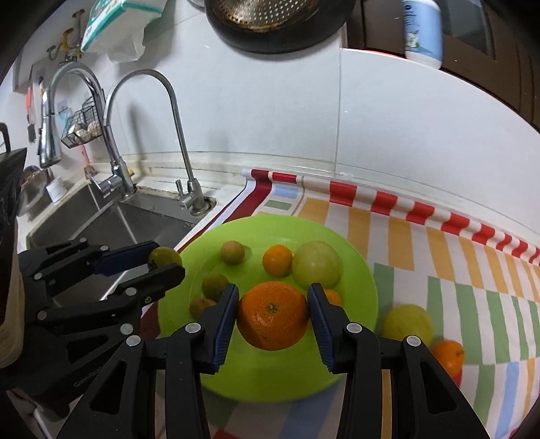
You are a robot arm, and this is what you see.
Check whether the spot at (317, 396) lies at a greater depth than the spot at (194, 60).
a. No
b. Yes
a

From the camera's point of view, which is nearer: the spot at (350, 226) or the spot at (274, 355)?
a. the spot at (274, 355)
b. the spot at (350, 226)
a

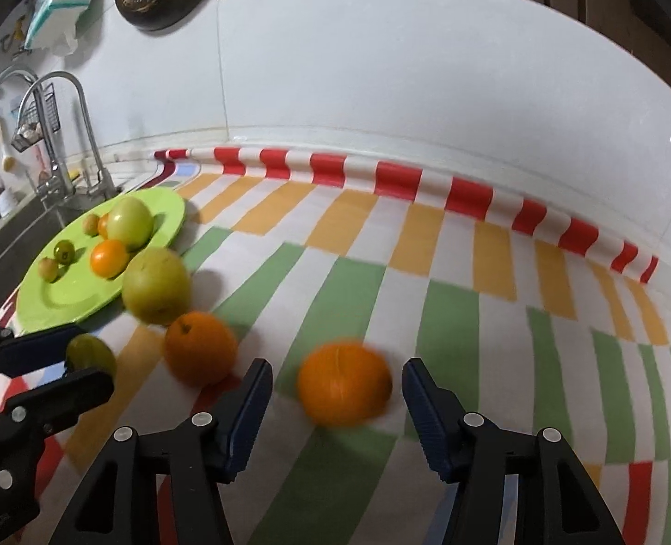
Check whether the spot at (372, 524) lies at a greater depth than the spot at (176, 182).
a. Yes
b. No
b

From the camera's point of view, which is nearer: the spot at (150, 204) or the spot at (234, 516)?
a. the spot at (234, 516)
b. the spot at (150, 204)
a

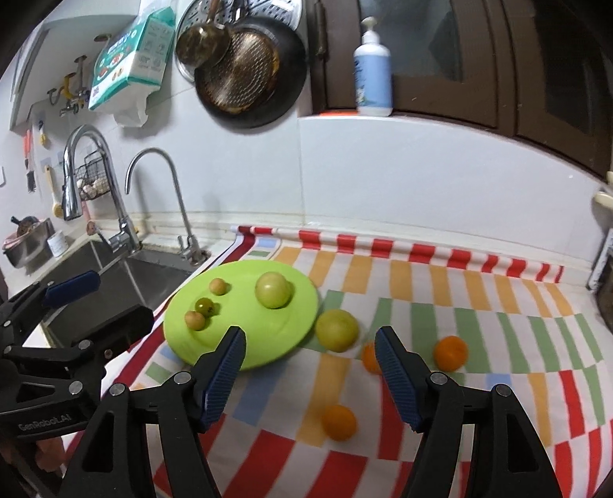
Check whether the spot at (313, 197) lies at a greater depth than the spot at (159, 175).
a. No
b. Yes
a

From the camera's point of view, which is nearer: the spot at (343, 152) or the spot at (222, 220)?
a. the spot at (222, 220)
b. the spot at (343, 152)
b

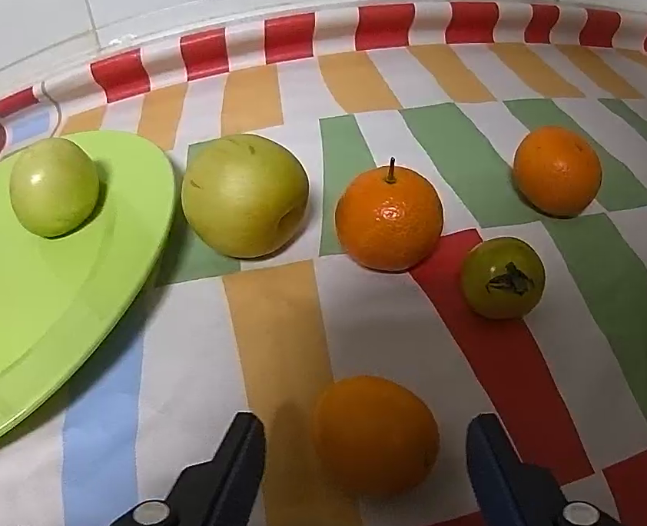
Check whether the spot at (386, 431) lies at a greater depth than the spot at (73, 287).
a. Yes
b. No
b

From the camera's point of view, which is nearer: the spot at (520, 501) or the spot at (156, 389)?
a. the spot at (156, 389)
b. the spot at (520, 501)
b

